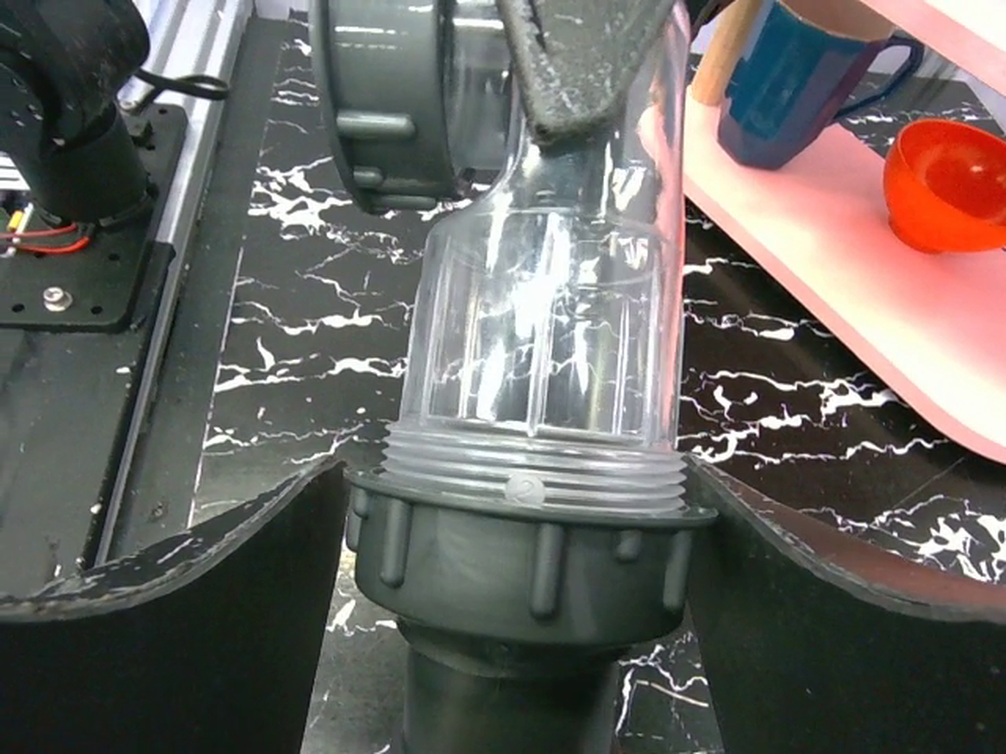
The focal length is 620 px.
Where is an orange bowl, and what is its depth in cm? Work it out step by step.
Position in the image: (945, 168)
Edge pixels: (944, 120), (944, 252)
Size in the image = 252 - 120 = 132 px
Actual size ~ 9.8 cm
Distance from the camera = focal length * actual size / size in the image = 620 * 9.8 / 132 = 46.0 cm
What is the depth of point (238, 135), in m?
0.457
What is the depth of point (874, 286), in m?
0.426
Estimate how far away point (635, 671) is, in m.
0.298
